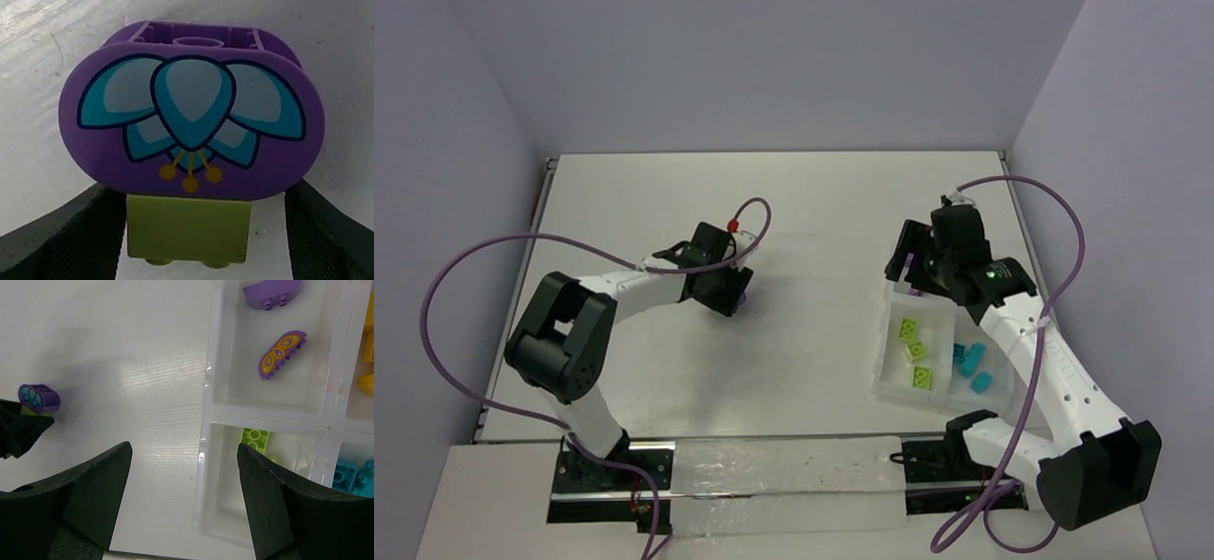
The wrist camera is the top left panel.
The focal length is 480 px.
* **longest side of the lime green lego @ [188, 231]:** 3.0 cm
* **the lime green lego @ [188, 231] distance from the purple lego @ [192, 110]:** 3.2 cm
